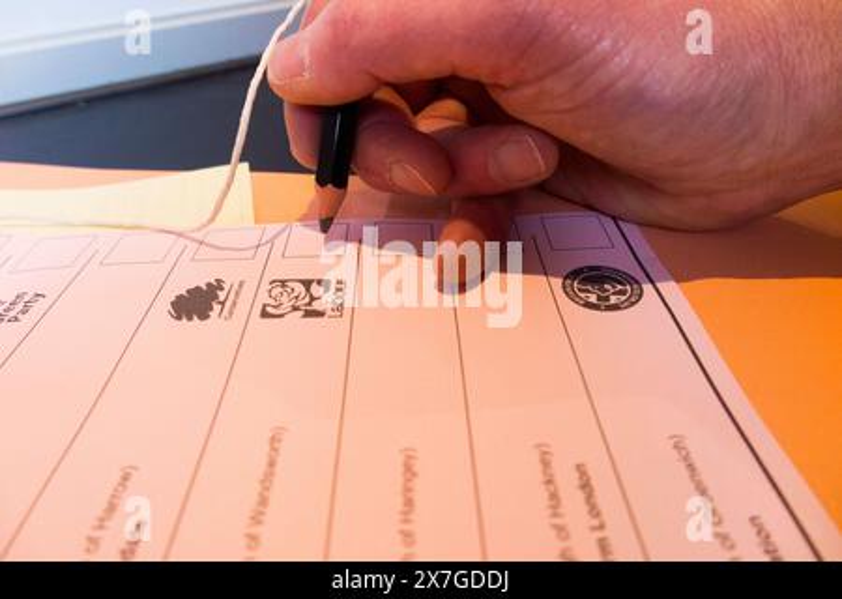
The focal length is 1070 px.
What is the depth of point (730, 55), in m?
0.250
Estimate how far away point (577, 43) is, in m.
0.242
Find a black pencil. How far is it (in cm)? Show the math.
Position in the image: (333, 161)
Edge pixels: (324, 233), (343, 105)
Apparent size = sqrt((343 - 324)^2 + (233 - 105)^2) = 129 px
Physical size ≈ 3.2 cm
Distance from the camera = focal length * physical size / apparent size = 1070 * 3.2 / 129 = 26.5 cm
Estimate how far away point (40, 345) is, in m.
0.227
